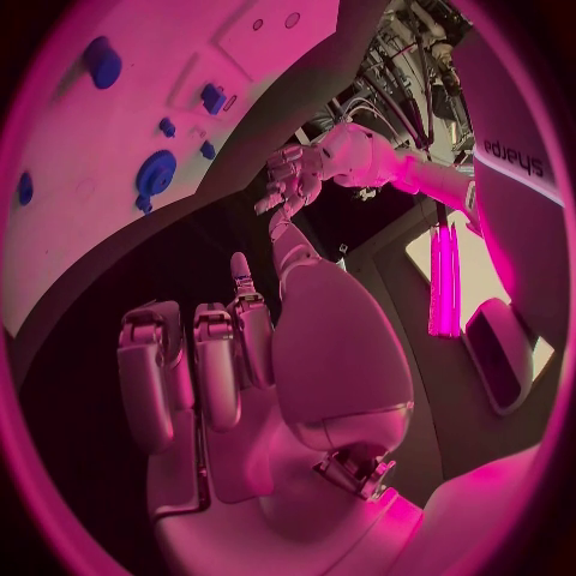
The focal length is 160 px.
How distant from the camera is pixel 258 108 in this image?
23.5cm

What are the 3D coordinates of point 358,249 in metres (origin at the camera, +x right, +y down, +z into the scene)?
(1.435, -0.593, 2.878)

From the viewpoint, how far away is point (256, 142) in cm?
36.9

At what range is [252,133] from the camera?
311 millimetres

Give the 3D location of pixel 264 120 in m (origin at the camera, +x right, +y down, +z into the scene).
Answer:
(-0.043, -0.304, 0.293)

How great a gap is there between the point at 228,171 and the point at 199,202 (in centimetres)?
10.8

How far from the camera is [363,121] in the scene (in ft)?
3.202

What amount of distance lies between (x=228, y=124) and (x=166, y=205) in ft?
0.565

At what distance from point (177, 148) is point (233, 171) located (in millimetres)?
293

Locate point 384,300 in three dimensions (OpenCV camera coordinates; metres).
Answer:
(1.285, 0.132, 1.818)

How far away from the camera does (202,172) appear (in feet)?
0.906

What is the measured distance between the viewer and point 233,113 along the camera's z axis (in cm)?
19.1

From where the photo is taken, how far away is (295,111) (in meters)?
0.353

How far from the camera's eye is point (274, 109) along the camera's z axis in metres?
0.276

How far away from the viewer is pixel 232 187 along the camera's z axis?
1.808ft
